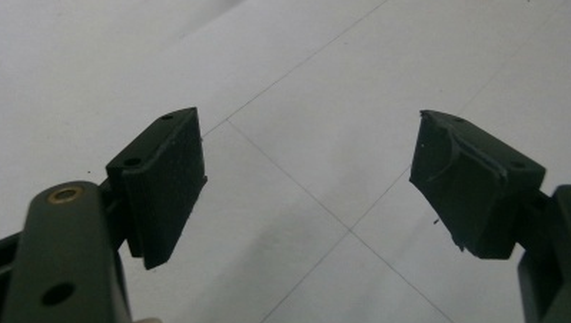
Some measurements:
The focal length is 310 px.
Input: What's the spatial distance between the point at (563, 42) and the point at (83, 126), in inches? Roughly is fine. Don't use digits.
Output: Twelve inches
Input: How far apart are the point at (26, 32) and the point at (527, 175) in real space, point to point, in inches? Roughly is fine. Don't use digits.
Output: Thirteen inches
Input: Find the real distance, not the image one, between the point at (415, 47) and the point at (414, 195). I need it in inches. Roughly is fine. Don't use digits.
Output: Four inches
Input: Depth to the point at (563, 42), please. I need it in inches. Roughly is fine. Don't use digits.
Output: Seven inches
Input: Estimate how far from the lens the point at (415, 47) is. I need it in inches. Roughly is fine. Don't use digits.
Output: Eight inches
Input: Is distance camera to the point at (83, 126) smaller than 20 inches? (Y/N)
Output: Y
